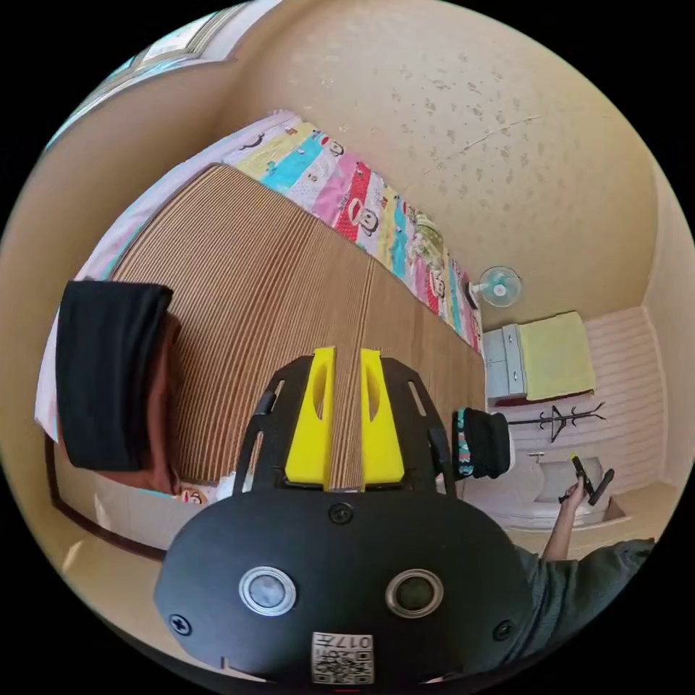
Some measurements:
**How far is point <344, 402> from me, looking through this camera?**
59.9 centimetres

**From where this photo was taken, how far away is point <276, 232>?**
51.4 centimetres

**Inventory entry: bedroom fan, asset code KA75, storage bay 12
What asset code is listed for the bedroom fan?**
The asset code listed is KA75.

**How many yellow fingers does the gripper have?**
The gripper has two yellow fingers.

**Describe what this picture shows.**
A fisheye view of a bedroom shows a gripper held over a bed with a striped brown mat, colorful cartoon bedding and folded dark clothes, with a fan and a coat rack farther back.

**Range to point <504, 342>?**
211.3 centimetres

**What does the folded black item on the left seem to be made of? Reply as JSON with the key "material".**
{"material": "fabric"}

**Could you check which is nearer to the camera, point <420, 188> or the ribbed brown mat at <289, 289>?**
the ribbed brown mat at <289, 289>

